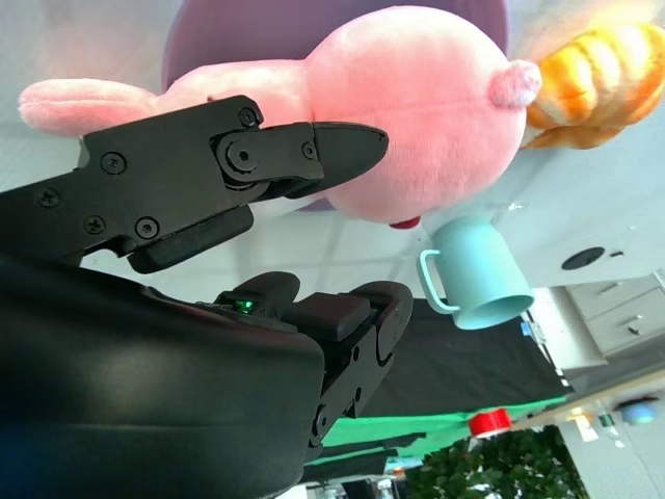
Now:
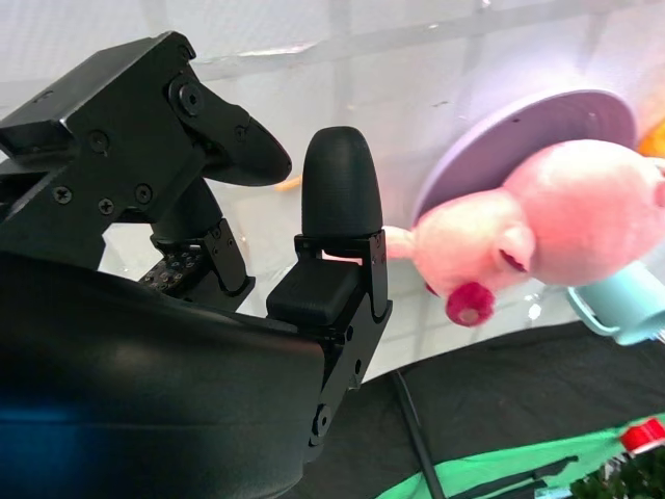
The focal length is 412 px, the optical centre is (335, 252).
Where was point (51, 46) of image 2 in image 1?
out of view
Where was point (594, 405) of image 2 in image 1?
[451, 389]
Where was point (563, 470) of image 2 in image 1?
[412, 443]
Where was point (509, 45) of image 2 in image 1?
out of view
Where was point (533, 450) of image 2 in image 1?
[378, 423]
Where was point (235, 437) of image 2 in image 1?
on the gripper
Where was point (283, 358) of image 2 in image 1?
on the gripper
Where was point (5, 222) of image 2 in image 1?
on the gripper
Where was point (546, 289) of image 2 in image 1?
[405, 254]
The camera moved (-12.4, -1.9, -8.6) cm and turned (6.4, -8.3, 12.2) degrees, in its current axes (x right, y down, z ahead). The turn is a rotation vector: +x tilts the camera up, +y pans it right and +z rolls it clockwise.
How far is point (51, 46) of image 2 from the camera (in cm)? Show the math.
In image 1: out of view, so can't triangulate
Depth ≈ 19.0 cm
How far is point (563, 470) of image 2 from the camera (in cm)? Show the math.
In image 1: (412, 443)
Lens distortion: small
Without the rotation = (412, 443) rotated by (-6.4, 8.3, -12.2) degrees = (531, 483)
Shift in x = 531 - 563 = -32 px
Pixels from centre = 531 - 335 = 196 px
Depth = (focal length · move right - pixels from centre · move ahead) / shift = (412 · (-12.4) - 196 · (-8.6)) / (-32) = (-5108.8 - (-1685.6)) / (-32) = -3423.2 / (-32) = 107.0 cm
